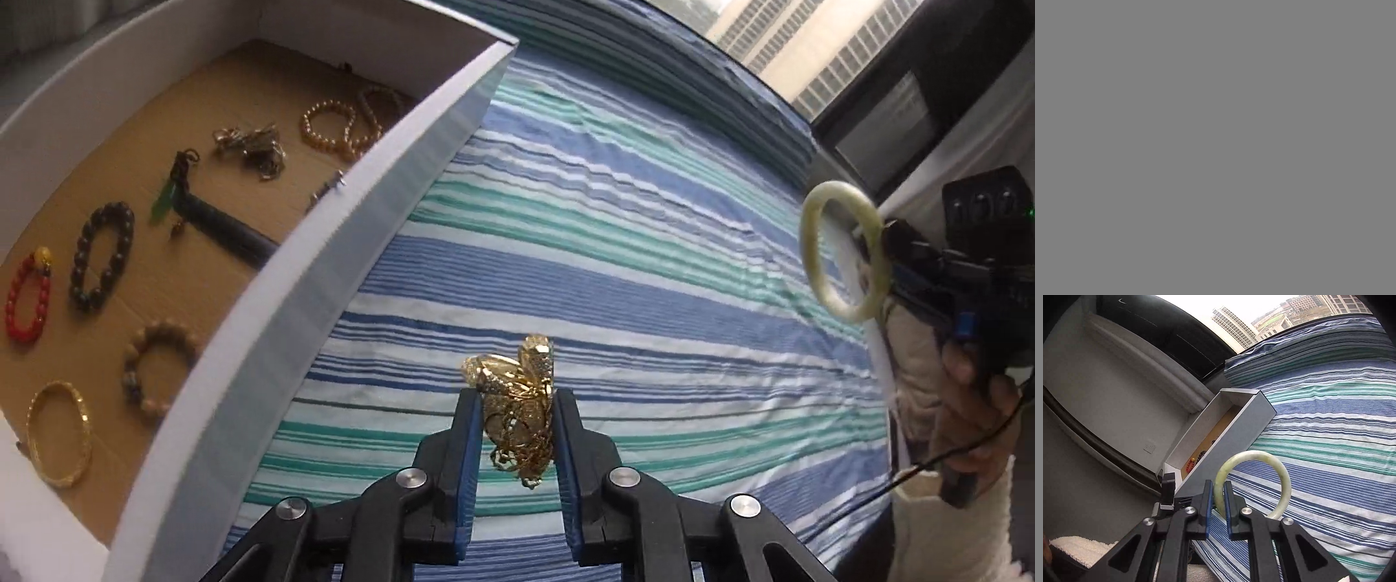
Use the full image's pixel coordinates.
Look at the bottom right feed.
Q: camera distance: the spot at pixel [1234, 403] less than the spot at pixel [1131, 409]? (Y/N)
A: Y
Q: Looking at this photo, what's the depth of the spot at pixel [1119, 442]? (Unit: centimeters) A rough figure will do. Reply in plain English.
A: Approximately 92 cm.
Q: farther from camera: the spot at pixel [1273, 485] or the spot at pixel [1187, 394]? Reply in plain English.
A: That's the spot at pixel [1187, 394].
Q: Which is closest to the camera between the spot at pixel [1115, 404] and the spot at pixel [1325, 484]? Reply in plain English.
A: The spot at pixel [1325, 484] is closer to the camera.
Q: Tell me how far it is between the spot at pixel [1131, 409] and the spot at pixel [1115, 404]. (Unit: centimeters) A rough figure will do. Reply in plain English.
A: About 16 cm, straight-line.
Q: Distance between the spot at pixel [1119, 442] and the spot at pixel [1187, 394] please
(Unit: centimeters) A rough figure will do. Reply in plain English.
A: My estimate is 70 cm.
